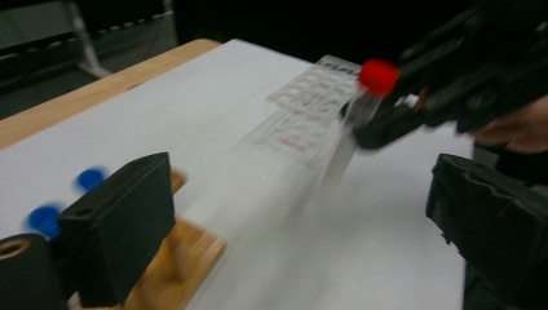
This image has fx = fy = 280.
Input: Compute the depth of the spot at pixel (384, 244) in camera coordinates.
Output: 279 millimetres
Input: Need depth of the spot at pixel (409, 74) from the camera.
Output: 191 millimetres
Input: What's the z-distance of the spot at pixel (144, 34) from the camera?
Output: 2124 millimetres
Input: How far back from the lens is the spot at pixel (468, 203)?
Output: 73 millimetres
Input: Are the camera and the spot at pixel (84, 63) separated by more than 4000 millimetres? Yes or no?
Output: no
Input: The spot at pixel (208, 138) — depth?
Output: 376 millimetres
Input: Depth estimate for the spot at pixel (146, 23), please.
Output: 2273 millimetres
